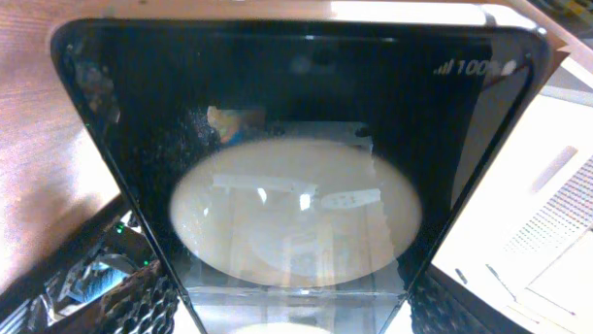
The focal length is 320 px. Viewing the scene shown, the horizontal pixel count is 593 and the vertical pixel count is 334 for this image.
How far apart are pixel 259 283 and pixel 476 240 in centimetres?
264.3

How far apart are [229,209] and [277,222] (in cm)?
1.1

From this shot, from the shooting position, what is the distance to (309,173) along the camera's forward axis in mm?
63

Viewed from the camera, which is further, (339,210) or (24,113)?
(24,113)

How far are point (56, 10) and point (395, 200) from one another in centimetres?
23.9

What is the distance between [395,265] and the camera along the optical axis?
8.1 centimetres

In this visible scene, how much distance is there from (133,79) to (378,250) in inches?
2.51

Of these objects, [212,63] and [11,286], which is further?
[11,286]

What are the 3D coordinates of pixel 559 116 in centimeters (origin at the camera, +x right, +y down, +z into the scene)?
(151.1, -28.7, 177.5)

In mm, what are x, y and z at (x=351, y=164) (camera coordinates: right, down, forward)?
(11, 0, 62)

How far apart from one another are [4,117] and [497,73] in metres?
0.268

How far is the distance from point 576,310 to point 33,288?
2.569m

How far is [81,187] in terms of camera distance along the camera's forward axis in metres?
0.363

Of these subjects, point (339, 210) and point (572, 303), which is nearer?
point (339, 210)

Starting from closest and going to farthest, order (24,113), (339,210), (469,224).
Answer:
(339,210) < (24,113) < (469,224)

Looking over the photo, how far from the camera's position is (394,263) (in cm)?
8.0

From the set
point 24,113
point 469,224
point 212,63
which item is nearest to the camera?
point 212,63

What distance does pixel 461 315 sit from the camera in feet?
0.226

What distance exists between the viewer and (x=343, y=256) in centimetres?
8.0

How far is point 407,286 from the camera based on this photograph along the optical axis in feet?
0.282

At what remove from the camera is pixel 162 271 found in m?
0.084

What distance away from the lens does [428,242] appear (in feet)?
0.242

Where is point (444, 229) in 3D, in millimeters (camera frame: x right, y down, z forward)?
(33, 14, 71)
